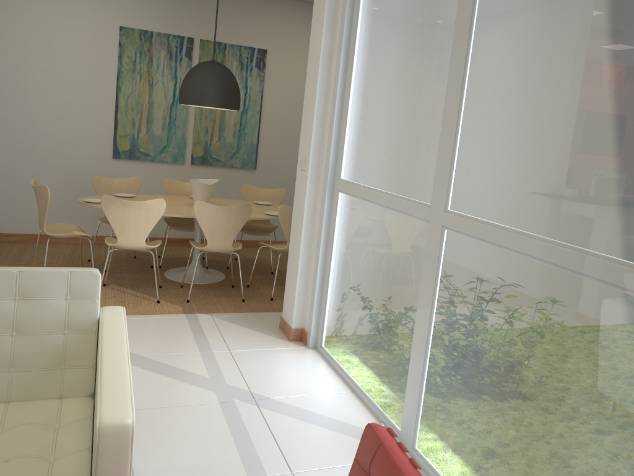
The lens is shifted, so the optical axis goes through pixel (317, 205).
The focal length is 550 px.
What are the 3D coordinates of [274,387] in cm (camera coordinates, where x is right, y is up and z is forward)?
(-26, -112, 338)

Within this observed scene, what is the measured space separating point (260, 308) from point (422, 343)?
2.33 meters

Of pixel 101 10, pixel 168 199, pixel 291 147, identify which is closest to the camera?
pixel 168 199

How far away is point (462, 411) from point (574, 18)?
5.49 ft

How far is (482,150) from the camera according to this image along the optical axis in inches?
94.5

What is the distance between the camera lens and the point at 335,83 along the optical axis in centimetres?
382

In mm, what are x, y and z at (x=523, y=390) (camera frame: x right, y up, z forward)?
(792, -709, 2101)

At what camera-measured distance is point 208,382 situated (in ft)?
11.0

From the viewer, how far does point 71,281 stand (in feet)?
7.19

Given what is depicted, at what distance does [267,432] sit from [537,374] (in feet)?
4.82

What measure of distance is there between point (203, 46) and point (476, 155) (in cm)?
491

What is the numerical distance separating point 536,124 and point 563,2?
17.6 inches

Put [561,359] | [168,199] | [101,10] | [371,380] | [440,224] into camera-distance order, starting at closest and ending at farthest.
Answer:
[561,359]
[440,224]
[371,380]
[168,199]
[101,10]

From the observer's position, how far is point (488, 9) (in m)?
2.41

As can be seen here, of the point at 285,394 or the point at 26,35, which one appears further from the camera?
the point at 26,35

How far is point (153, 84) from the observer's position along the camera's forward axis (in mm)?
6430

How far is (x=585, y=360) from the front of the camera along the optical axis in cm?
184

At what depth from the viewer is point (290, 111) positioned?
7096 mm

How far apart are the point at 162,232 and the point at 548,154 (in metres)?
5.50

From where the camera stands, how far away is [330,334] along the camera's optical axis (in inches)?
151

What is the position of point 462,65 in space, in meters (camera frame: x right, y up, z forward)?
(0.68, 0.65, 2.55)

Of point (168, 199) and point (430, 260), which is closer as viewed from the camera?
point (430, 260)

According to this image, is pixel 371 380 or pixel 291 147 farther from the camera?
pixel 291 147
